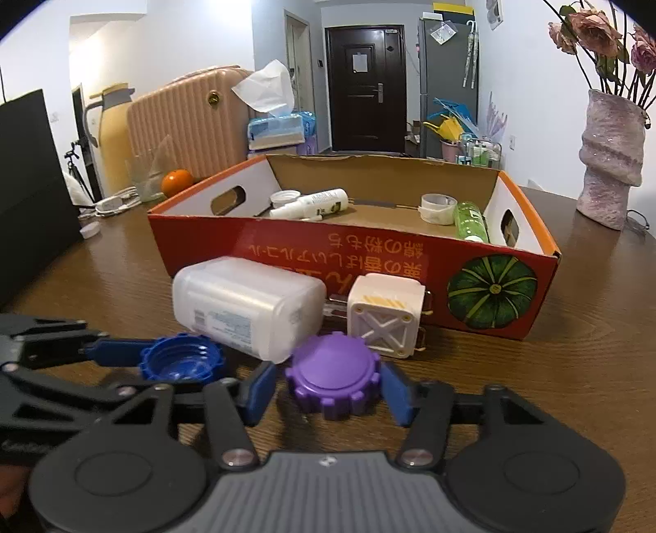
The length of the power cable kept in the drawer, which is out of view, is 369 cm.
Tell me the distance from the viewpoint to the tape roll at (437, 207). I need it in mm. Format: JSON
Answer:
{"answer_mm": 324}
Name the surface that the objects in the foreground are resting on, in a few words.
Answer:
A brown wooden table.
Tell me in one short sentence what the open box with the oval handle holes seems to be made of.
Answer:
It seems to be made of cardboard.
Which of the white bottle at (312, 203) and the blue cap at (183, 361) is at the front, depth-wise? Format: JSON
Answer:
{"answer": "blue cap"}
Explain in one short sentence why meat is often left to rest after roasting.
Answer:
Resting lets the juices settle back through the meat so it stays moist when cut.
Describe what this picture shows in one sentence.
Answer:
A black gripper reaches over a wooden table holding a red cardboard box, a clear plastic container, a white plug-like block and purple and blue lids, with a suitcase, a vase of flowers and a dark door behind.
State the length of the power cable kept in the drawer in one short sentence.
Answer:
The power cable is 369 cm long.
